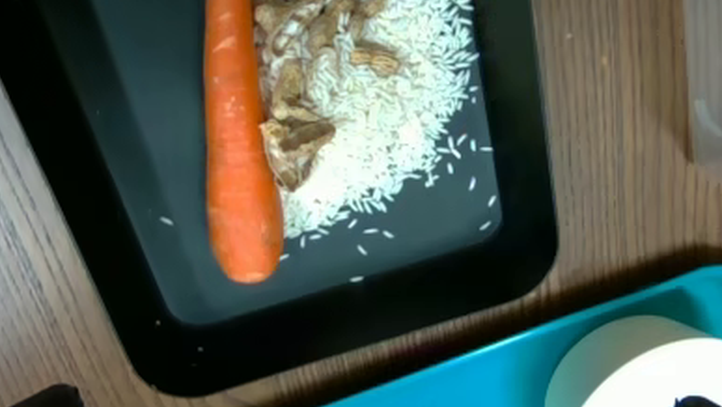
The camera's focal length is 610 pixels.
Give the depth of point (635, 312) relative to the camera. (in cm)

33.1cm

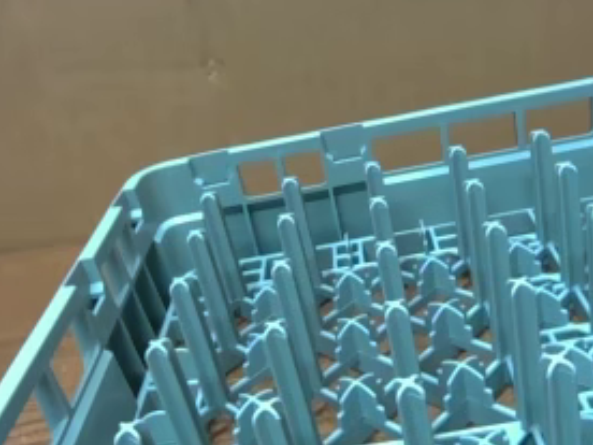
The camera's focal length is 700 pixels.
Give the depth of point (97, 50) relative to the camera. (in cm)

59.7cm

